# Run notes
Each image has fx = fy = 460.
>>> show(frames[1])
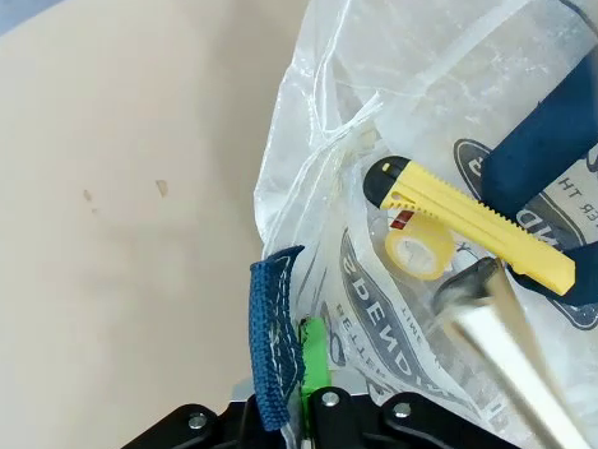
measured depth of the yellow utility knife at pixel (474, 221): 23 cm
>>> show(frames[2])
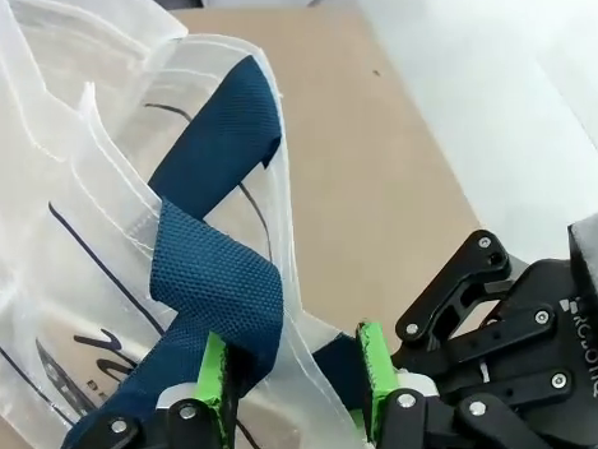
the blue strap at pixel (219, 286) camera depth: 12 cm
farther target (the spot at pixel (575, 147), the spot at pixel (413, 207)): the spot at pixel (575, 147)
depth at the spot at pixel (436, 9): 128 cm
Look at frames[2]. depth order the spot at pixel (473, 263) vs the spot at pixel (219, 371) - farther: the spot at pixel (473, 263)
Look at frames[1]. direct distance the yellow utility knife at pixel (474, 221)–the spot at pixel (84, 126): 29 cm
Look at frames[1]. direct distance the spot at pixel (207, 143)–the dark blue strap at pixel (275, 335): 25 cm
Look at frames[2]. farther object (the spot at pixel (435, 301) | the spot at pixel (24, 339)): the spot at pixel (24, 339)
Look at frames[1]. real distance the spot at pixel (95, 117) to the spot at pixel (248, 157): 13 cm
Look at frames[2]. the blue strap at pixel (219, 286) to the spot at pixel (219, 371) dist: 2 cm
